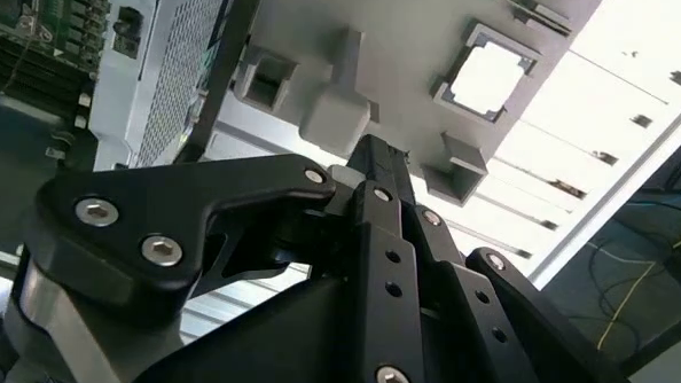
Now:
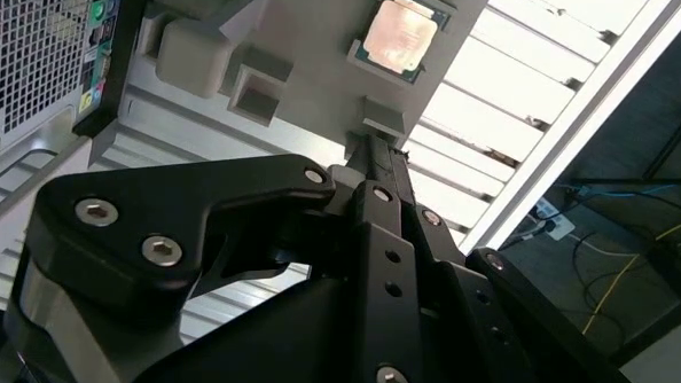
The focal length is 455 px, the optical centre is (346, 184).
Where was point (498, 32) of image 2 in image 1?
[575, 74]
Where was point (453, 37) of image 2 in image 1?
[535, 80]
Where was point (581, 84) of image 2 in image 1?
[650, 121]
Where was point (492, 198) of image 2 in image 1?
[554, 226]
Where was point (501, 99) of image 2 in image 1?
[573, 135]
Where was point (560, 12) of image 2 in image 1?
[633, 54]
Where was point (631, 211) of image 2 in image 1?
[649, 220]
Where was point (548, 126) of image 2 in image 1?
[614, 160]
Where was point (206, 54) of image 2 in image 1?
[352, 118]
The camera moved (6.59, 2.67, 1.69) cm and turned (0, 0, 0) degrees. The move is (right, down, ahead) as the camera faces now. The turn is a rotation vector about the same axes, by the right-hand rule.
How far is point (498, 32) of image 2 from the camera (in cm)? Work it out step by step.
In image 1: (575, 74)
Lens distortion: small
Corrected for the turn = (575, 74) rotated by (0, 0, 0) degrees = (575, 74)
Parallax in x = 575 - 498 = 77 px
Pixels from centre = 575 - 346 = 229 px
Depth = (focal length * move right - pixels from centre * move ahead) / parallax = (455 * 6.59 - 229 * 1.69) / 77 = (2998.45 - 387.01) / 77 = 2611.44 / 77 = 33.9 cm
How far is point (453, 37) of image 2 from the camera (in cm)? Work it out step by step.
In image 1: (535, 80)
Lens distortion: small
Corrected for the turn = (535, 80) rotated by (0, 0, 0) degrees = (535, 80)
Parallax in x = 535 - 453 = 82 px
Pixels from centre = 535 - 346 = 189 px
Depth = (focal length * move right - pixels from centre * move ahead) / parallax = (455 * 6.59 - 189 * 1.69) / 82 = (2998.45 - 319.41) / 82 = 2679.04 / 82 = 32.7 cm
